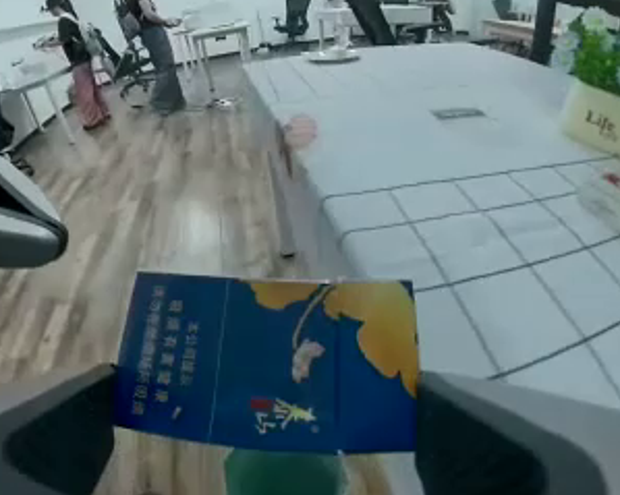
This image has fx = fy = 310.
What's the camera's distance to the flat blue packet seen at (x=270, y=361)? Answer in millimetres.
approx. 86 millimetres
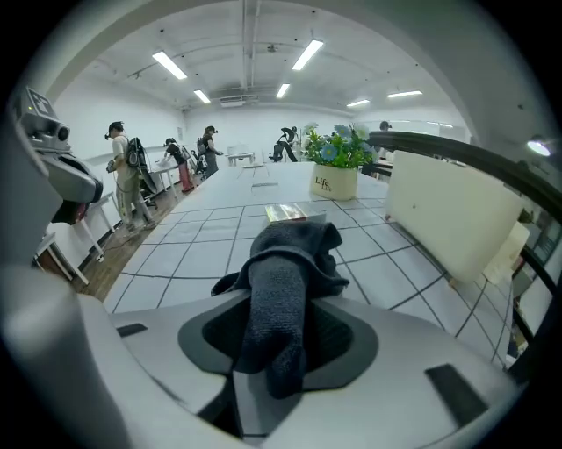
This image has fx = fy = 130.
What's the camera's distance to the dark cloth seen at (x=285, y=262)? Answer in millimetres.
approx. 88 millimetres
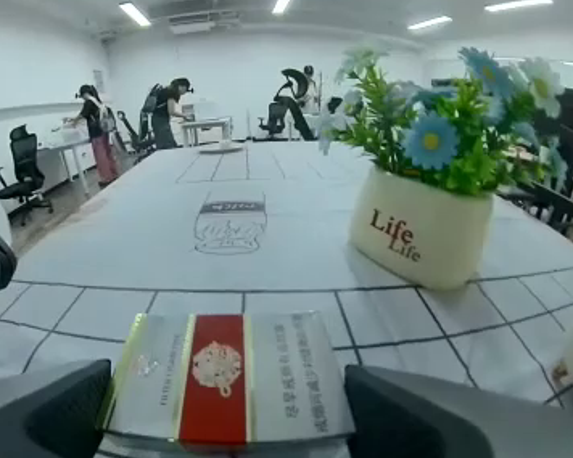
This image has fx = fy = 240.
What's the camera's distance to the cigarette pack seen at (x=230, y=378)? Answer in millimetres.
approx. 75 millimetres
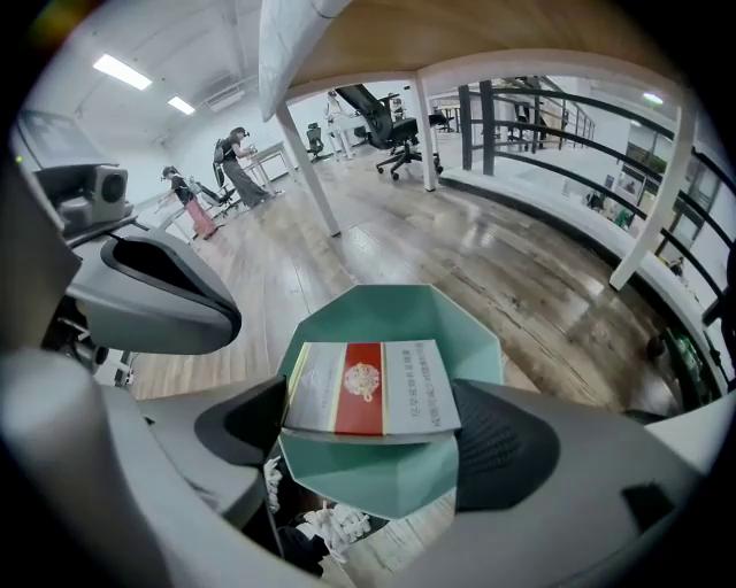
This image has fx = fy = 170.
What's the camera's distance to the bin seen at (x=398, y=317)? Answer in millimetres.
approx. 242 millimetres
